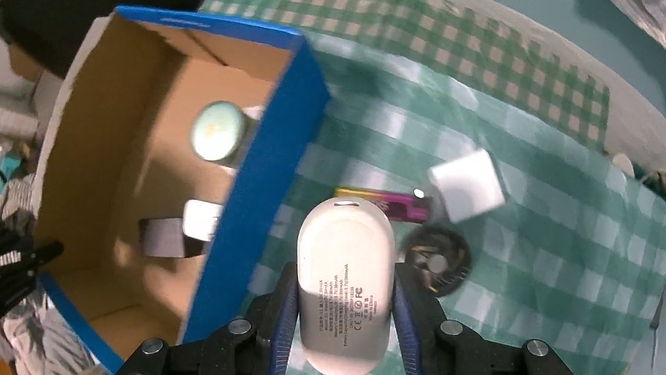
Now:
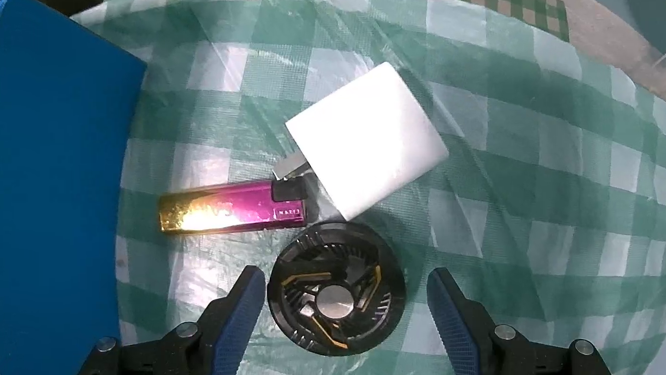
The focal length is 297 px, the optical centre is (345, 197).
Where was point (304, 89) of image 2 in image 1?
[436, 149]
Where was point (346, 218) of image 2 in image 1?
[453, 224]
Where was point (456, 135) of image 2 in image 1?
[507, 192]
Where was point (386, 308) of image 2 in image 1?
[460, 272]
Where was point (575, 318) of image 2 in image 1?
[557, 319]
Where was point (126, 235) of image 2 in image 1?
[293, 205]
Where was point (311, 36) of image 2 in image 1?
[443, 117]
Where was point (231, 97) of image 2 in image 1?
[392, 140]
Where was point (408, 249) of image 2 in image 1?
[471, 248]
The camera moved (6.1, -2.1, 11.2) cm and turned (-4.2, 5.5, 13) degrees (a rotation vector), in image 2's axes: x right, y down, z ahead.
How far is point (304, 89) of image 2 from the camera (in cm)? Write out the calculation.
Same point in image 1: (436, 149)
Lens distortion: small
Corrected for the turn = (436, 149) rotated by (4.2, -5.5, -13) degrees = (392, 112)
Parallax in x = 392 - 304 = 88 px
Pixels from centre = 392 - 345 = 47 px
Depth = (focal length * move right - pixels from centre * move ahead) / parallax = (297 * 6.1 - 47 * 11.2) / 88 = (1811.7 - 526.4) / 88 = 1285.3 / 88 = 14.6 cm
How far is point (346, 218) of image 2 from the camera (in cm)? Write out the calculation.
Same point in image 1: (453, 224)
Lens distortion: small
Corrected for the turn = (453, 224) rotated by (4.2, -5.5, -13) degrees = (423, 181)
Parallax in x = 423 - 346 = 77 px
Pixels from centre = 423 - 345 = 78 px
Depth = (focal length * move right - pixels from centre * move ahead) / parallax = (297 * 6.1 - 78 * 11.2) / 77 = (1811.7 - 873.6) / 77 = 938.1 / 77 = 12.2 cm
